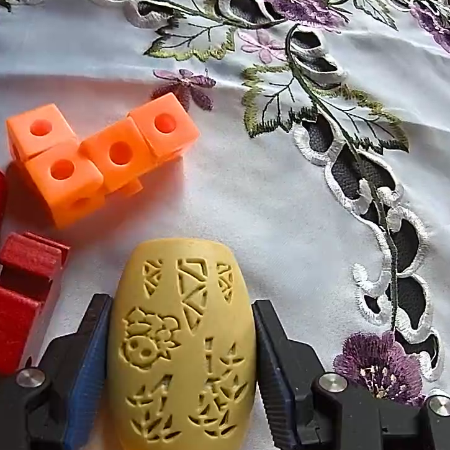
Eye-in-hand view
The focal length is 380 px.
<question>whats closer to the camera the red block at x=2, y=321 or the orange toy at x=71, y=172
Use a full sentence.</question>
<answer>Looking at the red block at x=2, y=321 and the orange toy at x=71, y=172, the camera sits closer to the red block.</answer>
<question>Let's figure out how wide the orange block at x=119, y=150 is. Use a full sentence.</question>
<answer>The true width of the orange block at x=119, y=150 is 18 millimeters.</answer>
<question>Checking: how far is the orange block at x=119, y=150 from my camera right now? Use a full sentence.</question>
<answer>The picture puts the orange block at x=119, y=150 at a depth of 127 millimeters.</answer>
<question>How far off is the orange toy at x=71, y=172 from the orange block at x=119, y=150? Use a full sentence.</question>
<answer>The direct distance between the orange block at x=119, y=150 and the orange toy at x=71, y=172 works out to 18 millimeters.</answer>
